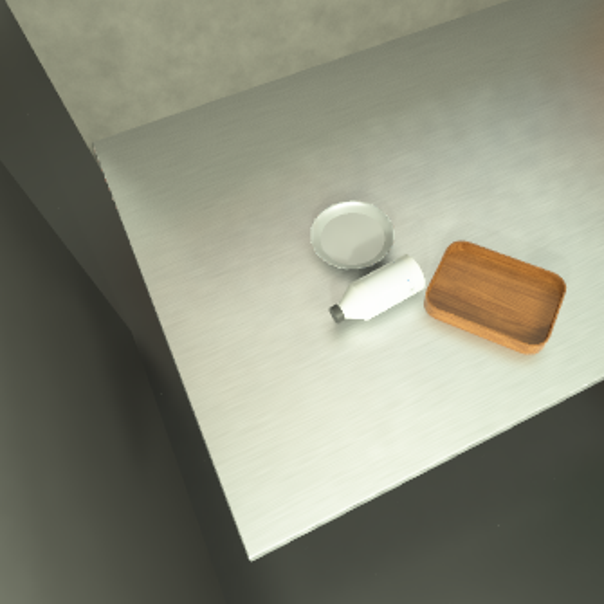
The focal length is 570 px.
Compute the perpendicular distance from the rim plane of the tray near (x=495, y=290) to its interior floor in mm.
26mm
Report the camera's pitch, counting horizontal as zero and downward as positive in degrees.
59°
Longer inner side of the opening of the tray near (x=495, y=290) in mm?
202mm
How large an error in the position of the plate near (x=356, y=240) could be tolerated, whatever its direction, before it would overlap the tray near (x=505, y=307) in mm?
89mm
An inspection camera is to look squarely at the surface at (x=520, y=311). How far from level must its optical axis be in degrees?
90°
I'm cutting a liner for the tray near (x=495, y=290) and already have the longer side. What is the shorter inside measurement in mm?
144mm
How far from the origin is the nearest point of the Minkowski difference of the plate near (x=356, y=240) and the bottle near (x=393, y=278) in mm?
27mm
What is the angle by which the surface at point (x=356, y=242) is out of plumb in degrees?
90°
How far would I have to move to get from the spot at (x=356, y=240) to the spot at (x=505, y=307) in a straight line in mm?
286mm
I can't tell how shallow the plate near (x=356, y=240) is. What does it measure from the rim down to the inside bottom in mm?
13mm
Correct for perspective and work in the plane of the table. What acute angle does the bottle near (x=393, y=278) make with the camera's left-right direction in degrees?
30°
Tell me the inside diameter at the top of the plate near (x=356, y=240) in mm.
149mm
